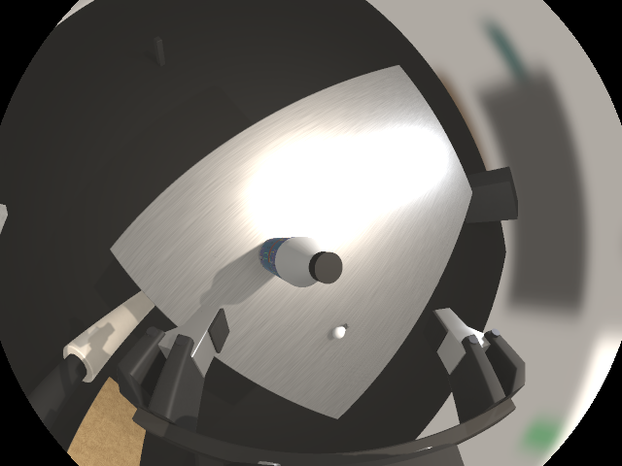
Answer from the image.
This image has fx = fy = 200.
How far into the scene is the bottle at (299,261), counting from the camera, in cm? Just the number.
20.7
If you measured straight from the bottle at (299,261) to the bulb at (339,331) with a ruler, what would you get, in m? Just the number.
0.262
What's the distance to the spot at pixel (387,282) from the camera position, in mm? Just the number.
479
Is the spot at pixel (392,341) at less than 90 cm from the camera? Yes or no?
yes
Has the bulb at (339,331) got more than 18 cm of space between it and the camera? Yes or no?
yes
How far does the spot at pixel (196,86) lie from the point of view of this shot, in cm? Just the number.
100.5
